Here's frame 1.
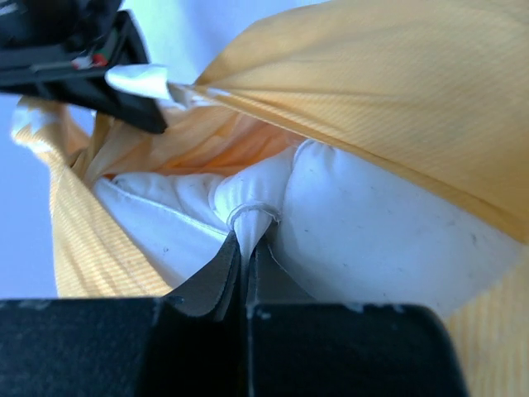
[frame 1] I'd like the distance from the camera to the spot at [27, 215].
544 millimeters
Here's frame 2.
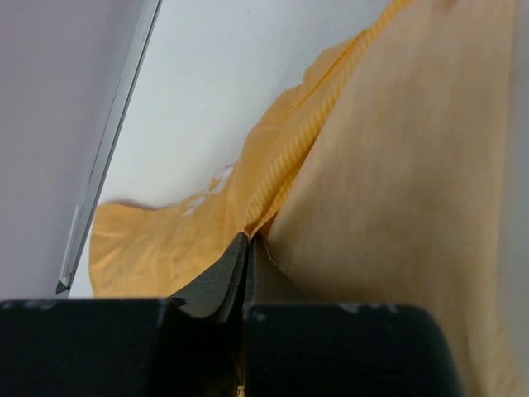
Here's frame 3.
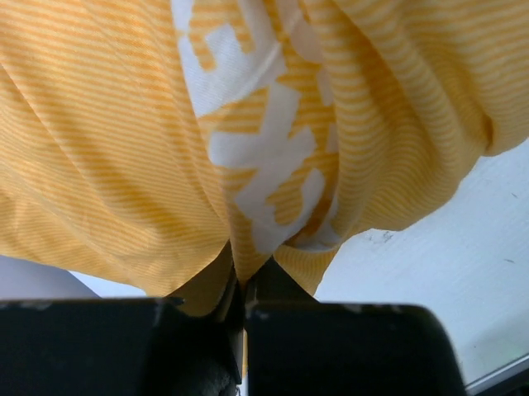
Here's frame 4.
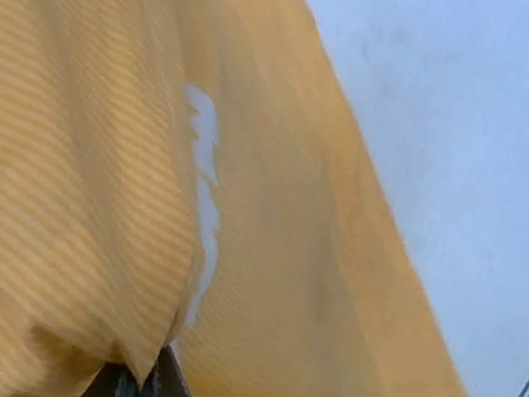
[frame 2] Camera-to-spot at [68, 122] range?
408 millimeters
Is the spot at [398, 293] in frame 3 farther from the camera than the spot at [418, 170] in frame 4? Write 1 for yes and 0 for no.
0
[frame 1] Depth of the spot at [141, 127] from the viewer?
257 millimeters
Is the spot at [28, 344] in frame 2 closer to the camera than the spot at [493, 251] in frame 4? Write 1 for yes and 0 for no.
1
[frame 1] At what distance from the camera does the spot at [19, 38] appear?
185 millimeters
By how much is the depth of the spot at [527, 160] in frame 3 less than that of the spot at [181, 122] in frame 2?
188 millimeters
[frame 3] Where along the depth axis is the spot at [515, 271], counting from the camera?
217 millimeters
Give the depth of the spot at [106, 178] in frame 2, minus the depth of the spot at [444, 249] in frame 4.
121 millimeters
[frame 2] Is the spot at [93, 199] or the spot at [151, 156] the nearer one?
The spot at [151, 156]
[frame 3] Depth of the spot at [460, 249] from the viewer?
223 millimeters
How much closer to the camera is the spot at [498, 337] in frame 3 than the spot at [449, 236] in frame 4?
110 millimeters
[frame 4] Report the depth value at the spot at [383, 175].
345 millimeters
